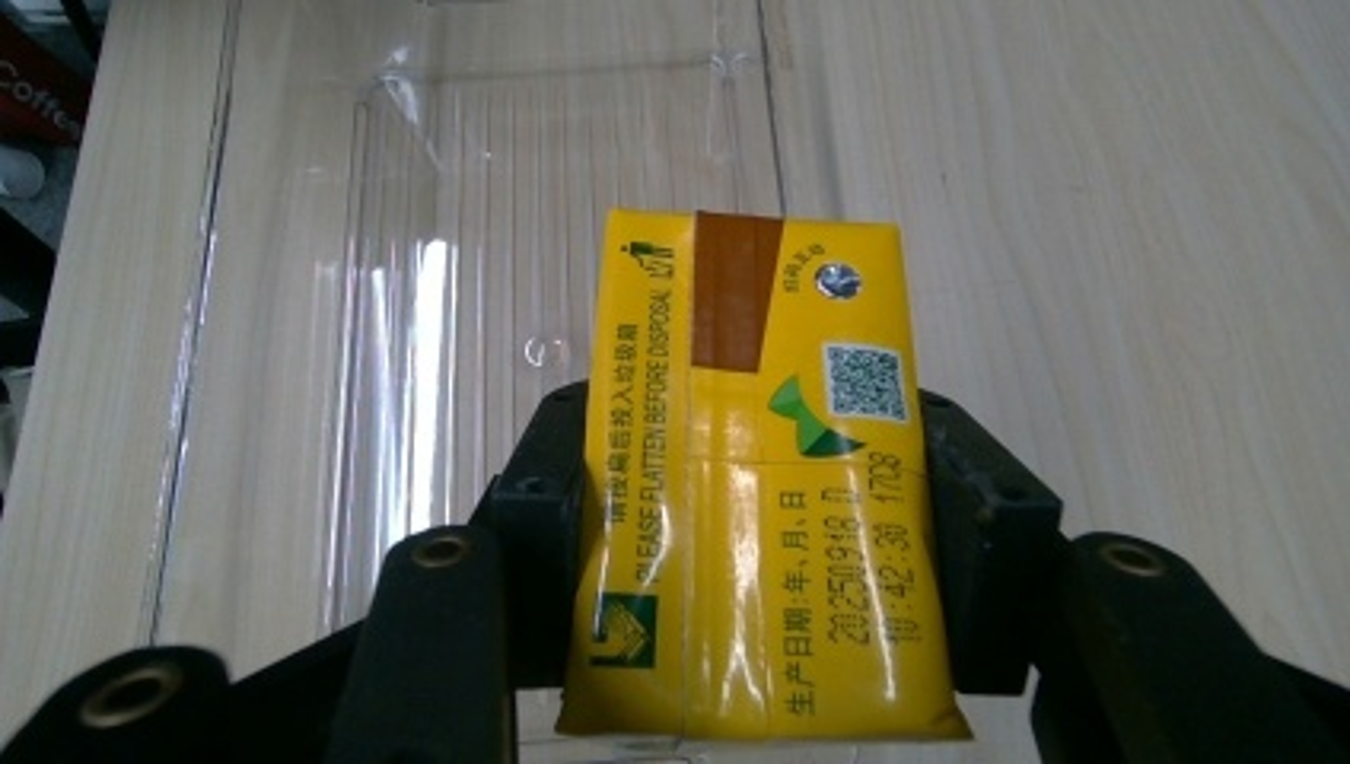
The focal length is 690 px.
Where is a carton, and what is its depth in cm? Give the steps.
Location: (759, 491)
Edges: (587, 471), (924, 484)
Apparent size = sqrt((924 - 587)^2 + (484 - 471)^2) = 337 px
Real size ≈ 3.9 cm
Distance from the camera = focal length * real size / apparent size = 690 * 3.9 / 337 = 8.0 cm
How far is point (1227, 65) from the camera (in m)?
0.29
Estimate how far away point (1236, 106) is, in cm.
28.3
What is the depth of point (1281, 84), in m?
0.29
